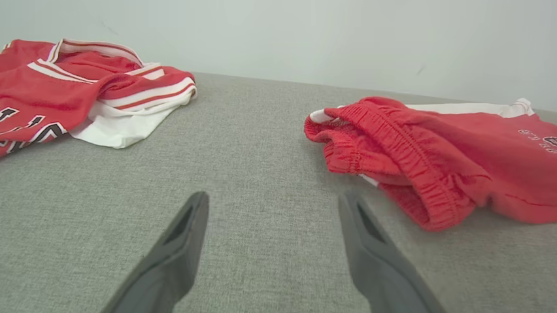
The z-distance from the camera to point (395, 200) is 23 centimeters.
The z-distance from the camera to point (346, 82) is 64 centimeters.
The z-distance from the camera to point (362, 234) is 9 centimeters.
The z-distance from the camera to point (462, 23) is 58 centimeters.
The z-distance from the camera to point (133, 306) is 6 centimeters.
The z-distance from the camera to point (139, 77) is 32 centimeters.
